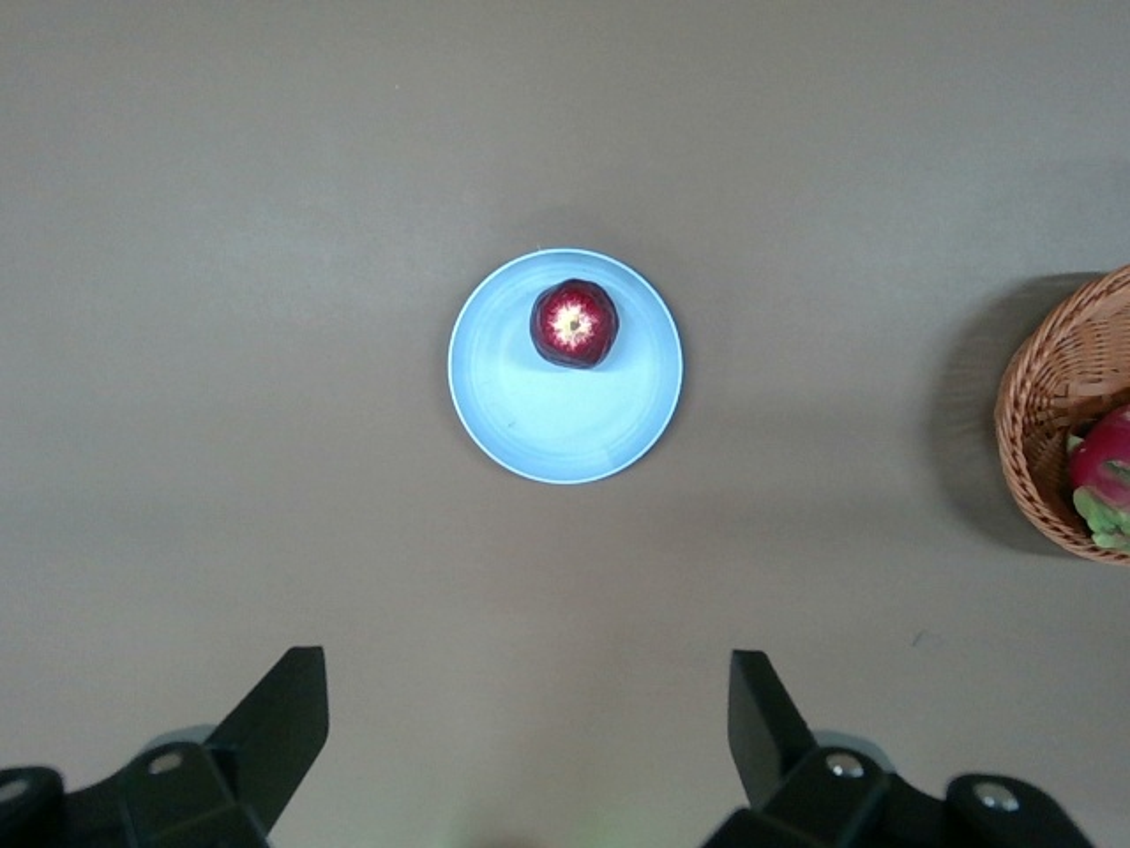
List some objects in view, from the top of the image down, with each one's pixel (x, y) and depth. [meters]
dark red apple: [574, 322], 0.515 m
brown wicker basket: [1074, 370], 0.572 m
blue plate: [541, 421], 0.609 m

